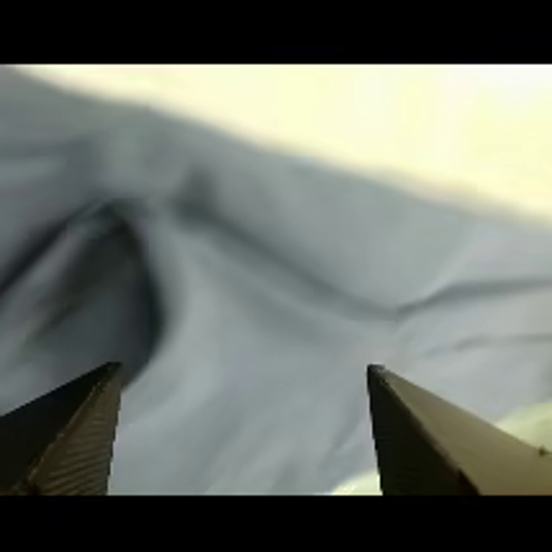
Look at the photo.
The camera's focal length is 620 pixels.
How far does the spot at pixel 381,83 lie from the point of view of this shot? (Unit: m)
Depth: 0.293 metres.
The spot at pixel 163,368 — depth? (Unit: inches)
Maybe 9.6 inches.
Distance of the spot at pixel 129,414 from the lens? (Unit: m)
0.238 metres.
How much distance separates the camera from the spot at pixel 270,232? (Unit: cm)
Looks like 26.5 centimetres.
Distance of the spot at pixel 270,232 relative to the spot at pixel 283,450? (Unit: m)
That's roughly 0.123 metres.
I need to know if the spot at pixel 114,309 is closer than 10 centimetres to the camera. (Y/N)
N
